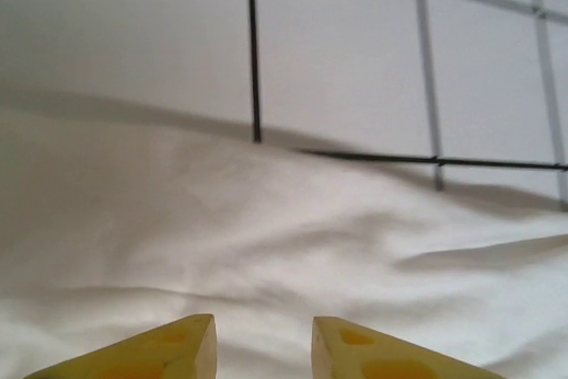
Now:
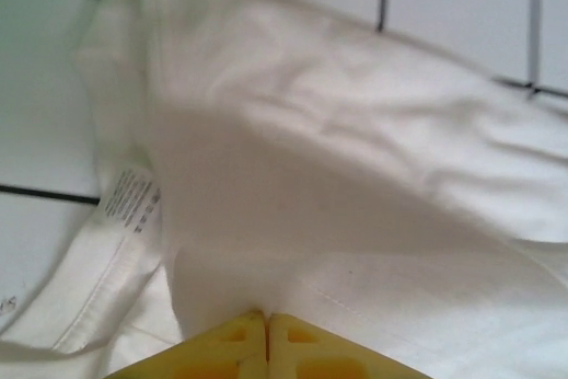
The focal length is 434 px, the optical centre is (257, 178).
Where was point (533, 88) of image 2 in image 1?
[438, 160]
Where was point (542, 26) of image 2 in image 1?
[438, 86]
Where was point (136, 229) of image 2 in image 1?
out of view
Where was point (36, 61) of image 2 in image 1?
out of view
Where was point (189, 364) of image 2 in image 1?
on the gripper
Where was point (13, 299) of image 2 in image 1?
out of view
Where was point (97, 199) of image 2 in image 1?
out of view
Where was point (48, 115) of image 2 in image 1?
out of view
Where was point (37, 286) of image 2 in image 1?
out of view
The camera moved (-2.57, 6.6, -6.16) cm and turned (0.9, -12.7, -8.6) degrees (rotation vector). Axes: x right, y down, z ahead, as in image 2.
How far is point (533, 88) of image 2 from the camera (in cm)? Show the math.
Match in image 1: (438, 160)
Lens distortion: small
With the camera's turn undone = (438, 160) rotated by (-0.9, 12.7, 8.6) degrees = (565, 204)
Shift in y = 204 - 88 = 116 px
Pixels from centre = 204 - 178 = 26 px
Depth = (focal length * move down - pixels from centre * move ahead) / shift = (434 * 6.6 - 26 * (-6.16)) / 116 = (2864.4 - (-160.16)) / 116 = 3024.56 / 116 = 26.1 cm
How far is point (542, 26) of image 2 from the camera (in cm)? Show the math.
Match in image 1: (438, 86)
Lens distortion: small
With the camera's turn undone = (438, 86) rotated by (-0.9, 12.7, 8.6) degrees = (577, 121)
Shift in y = 121 - 26 = 95 px
Pixels from centre = 121 - 178 = -57 px
Depth = (focal length * move down - pixels from centre * move ahead) / shift = (434 * 6.6 - (-57) * (-6.16)) / 95 = (2864.4 - 351.12) / 95 = 2513.28 / 95 = 26.5 cm
